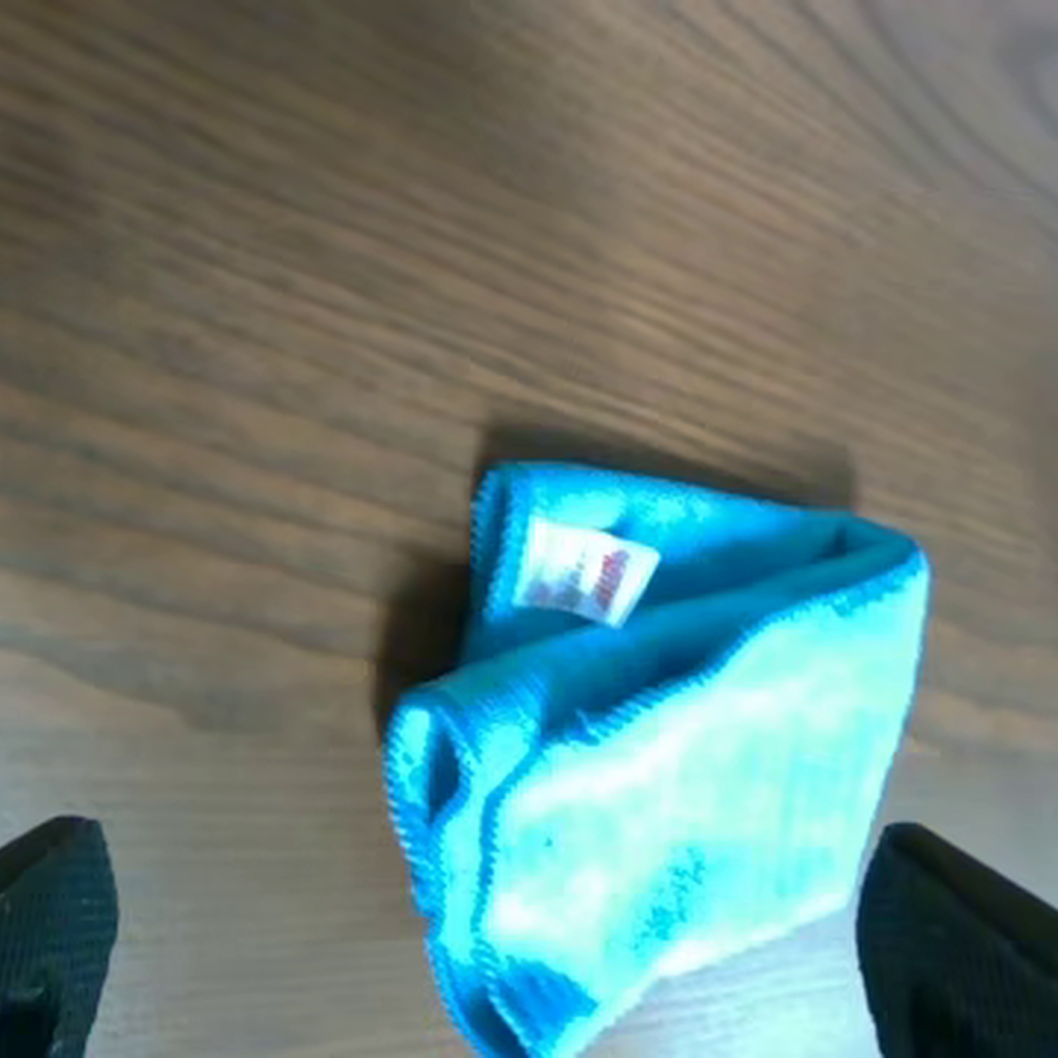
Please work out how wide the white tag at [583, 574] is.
roughly 2.0 cm
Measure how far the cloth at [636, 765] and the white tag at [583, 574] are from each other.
roughly 4.5 cm
